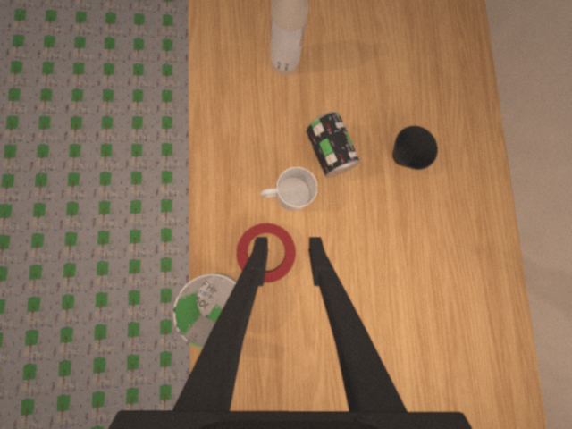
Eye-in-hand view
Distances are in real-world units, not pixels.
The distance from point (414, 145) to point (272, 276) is 41.8 cm.
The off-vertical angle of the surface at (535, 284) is 0°.
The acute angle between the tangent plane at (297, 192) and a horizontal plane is 0°.
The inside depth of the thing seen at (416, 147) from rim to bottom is 4.3 cm.
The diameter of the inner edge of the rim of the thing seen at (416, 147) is 8.6 cm.
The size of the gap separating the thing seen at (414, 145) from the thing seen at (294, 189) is 18.2 cm.
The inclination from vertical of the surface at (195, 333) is 8°.
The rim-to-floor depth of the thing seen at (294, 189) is 6.7 cm.
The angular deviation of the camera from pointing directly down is 7°.
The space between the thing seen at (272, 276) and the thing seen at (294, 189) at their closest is 3.8 cm.
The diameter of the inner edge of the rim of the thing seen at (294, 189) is 7.2 cm.
